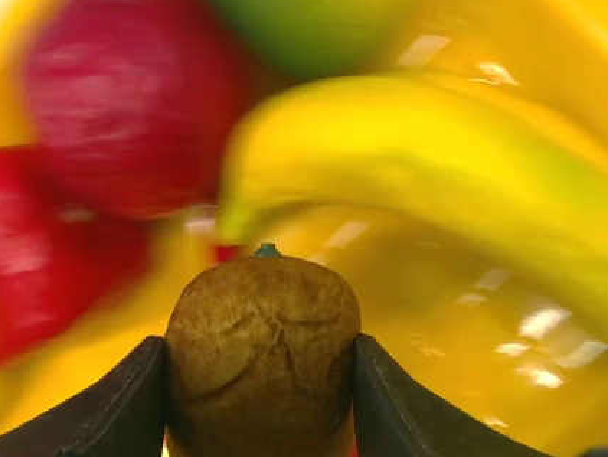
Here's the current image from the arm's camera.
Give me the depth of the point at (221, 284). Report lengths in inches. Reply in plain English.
Its depth is about 5.1 inches.
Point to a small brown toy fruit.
(262, 376)
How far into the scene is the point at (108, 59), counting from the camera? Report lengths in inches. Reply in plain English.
6.0 inches from the camera.
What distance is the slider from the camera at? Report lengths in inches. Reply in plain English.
No slider in view, so I can't say.
